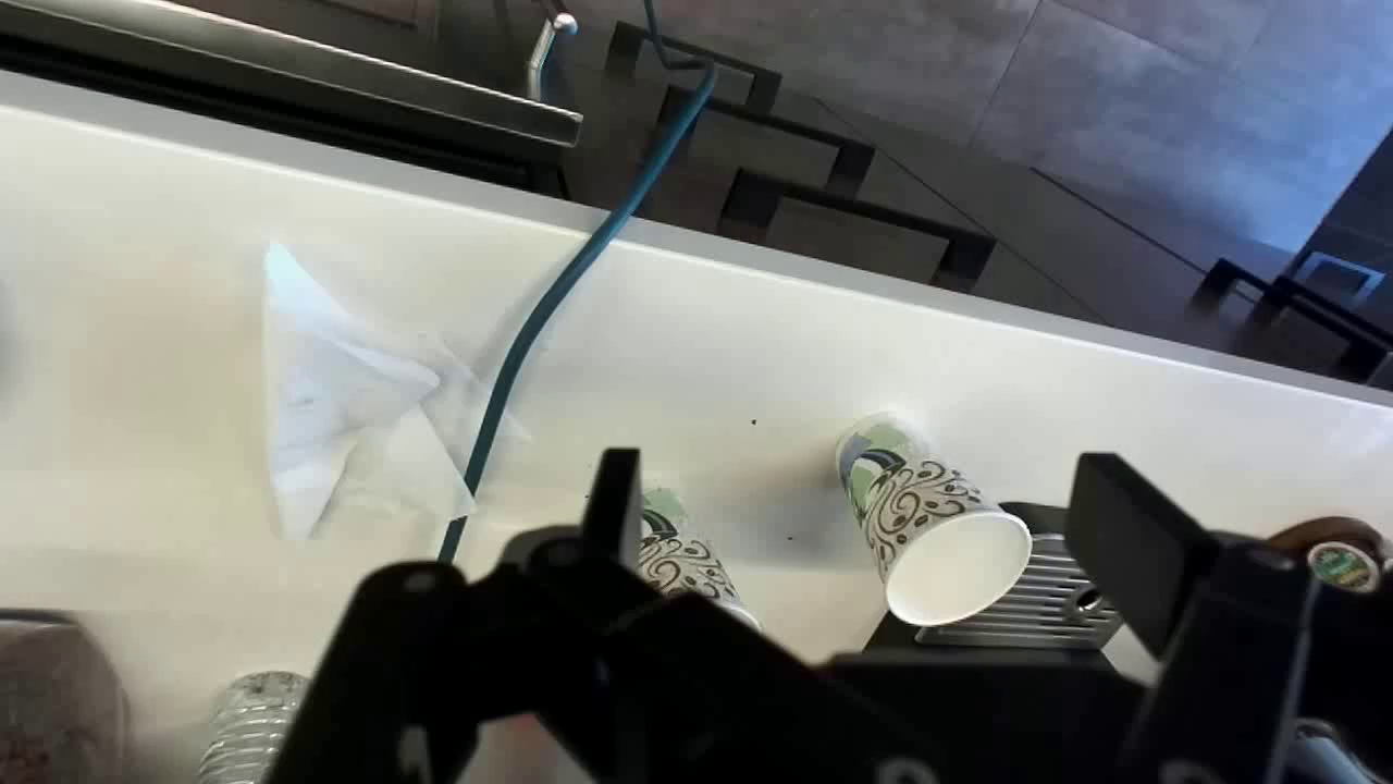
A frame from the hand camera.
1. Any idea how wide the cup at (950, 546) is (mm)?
about 73 mm
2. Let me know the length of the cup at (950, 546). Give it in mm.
about 125 mm
